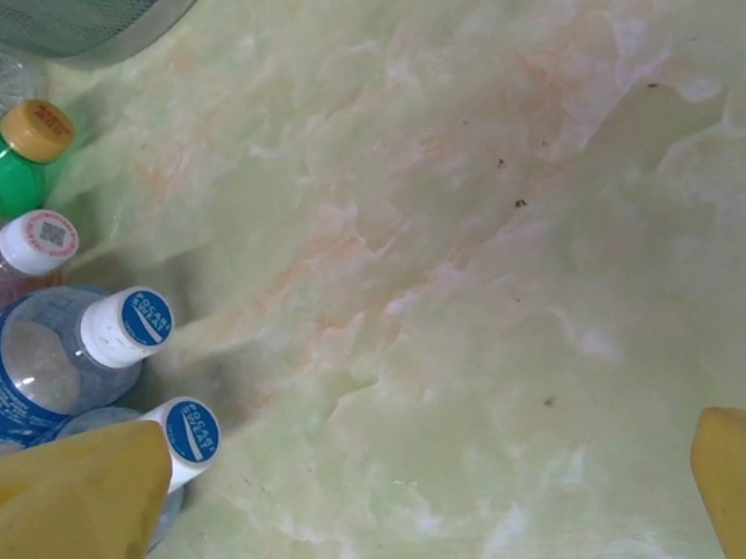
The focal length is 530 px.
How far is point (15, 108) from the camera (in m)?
0.271
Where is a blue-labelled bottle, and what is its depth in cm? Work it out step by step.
Location: (66, 349)
Edge pixels: (31, 294), (89, 408)
Size in pixels = sqrt((89 - 31)^2 + (408 - 294)^2) = 128 px
True size ≈ 5.5 cm
Depth = focal length * true size / size in pixels = 530 * 5.5 / 128 = 22.8 cm
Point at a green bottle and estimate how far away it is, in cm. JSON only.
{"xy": [30, 137], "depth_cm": 27.1}
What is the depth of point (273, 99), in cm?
25.9
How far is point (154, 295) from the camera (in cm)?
22.8
